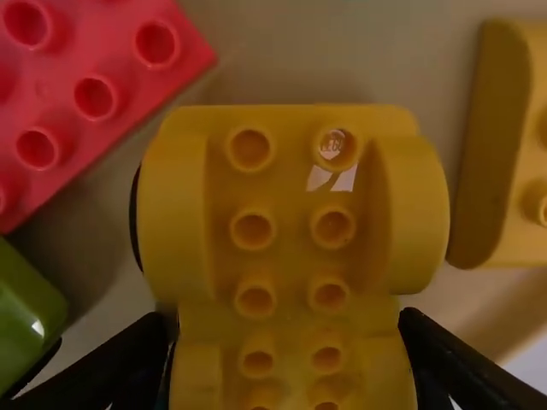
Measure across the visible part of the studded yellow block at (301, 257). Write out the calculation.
Actual span ≈ 5.3 cm
Edge pixels: (140, 257), (443, 257)
Span in the image = 443 − 140 = 303 px
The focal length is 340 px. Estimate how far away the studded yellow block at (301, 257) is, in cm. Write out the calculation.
Depth = focal length × actual span ÷ span in the image = 340 × 5.3 ÷ 303 = 5.9 cm
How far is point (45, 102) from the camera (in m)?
0.07
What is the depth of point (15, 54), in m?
0.06
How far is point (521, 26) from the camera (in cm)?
7.1
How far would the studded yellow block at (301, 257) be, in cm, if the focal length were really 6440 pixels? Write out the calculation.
Depth = focal length × actual span ÷ span in the image = 6440 × 5.3 ÷ 303 = 112.6 cm
